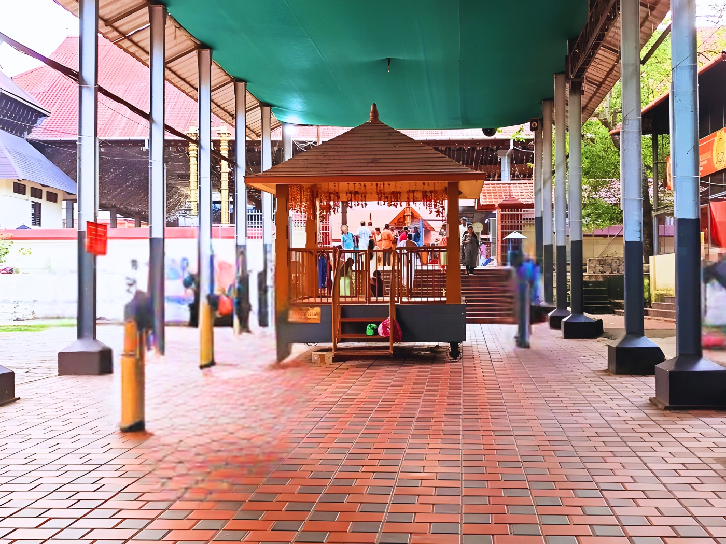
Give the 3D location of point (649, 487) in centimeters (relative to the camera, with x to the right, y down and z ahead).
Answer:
(169, 127, 415)

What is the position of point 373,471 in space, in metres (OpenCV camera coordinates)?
(0.06, 1.29, 4.51)

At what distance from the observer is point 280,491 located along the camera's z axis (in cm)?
404

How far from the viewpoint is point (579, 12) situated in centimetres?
1109

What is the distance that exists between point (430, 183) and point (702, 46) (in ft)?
58.3

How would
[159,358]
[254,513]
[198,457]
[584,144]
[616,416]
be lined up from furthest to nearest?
[584,144], [159,358], [616,416], [198,457], [254,513]

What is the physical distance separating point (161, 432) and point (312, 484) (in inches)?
59.2

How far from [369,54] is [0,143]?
1541 cm

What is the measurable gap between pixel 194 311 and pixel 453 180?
7260mm

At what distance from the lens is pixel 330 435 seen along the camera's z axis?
18.1 ft

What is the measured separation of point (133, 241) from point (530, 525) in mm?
20305

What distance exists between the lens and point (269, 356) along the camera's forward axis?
11.0m

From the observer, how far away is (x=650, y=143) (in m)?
22.7

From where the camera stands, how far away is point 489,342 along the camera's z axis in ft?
43.5

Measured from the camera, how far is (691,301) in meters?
6.91

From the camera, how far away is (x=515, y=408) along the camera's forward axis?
671cm

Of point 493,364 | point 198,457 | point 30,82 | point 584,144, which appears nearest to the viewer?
point 198,457

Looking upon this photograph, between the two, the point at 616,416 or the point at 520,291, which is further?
the point at 520,291

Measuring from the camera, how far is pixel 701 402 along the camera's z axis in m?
6.57

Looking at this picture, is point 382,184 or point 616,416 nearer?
point 616,416

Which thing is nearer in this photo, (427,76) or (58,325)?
(427,76)

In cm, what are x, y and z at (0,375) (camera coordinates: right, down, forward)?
(-360, 103, 692)

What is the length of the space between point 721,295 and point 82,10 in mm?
11928
